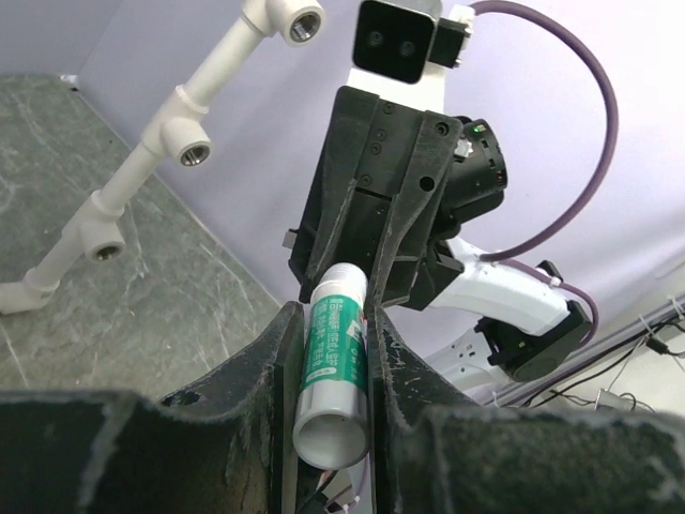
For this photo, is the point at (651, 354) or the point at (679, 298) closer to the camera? point at (679, 298)
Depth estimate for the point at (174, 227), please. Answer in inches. 32.2
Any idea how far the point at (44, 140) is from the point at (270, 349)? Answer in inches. 31.0
